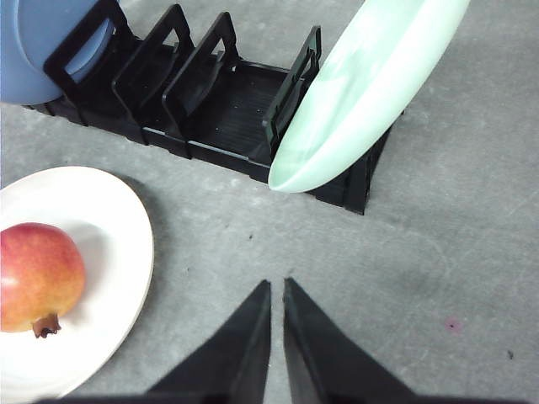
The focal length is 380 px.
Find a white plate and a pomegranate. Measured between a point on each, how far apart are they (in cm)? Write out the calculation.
White plate: at (85, 201), depth: about 35.9 cm
Pomegranate: at (44, 277), depth: about 26.8 cm
Difference across the image: about 5.5 cm
Depth difference = 35.9 - 26.8 = 9.1 cm
Distance = sqrt(difference across the image^2 + depth difference^2) = sqrt(5.5^2 + 9.1^2) = 10.6 cm
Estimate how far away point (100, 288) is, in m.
0.316
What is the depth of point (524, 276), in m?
0.264
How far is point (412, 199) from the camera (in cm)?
30.5
